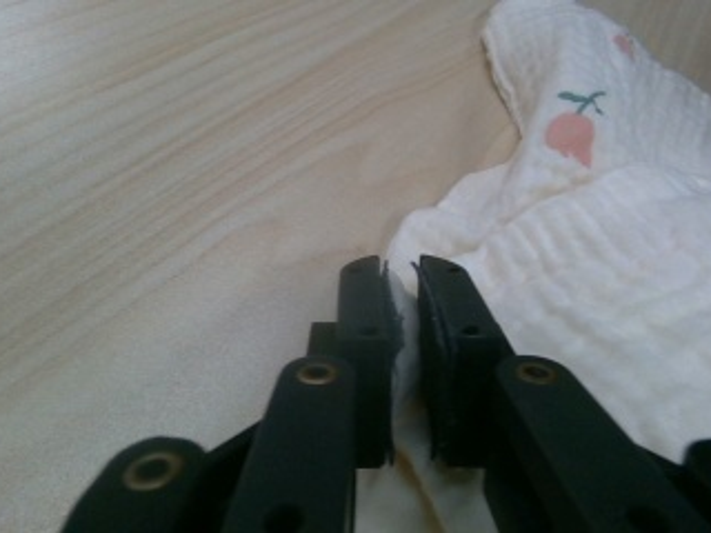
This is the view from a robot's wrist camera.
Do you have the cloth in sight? yes
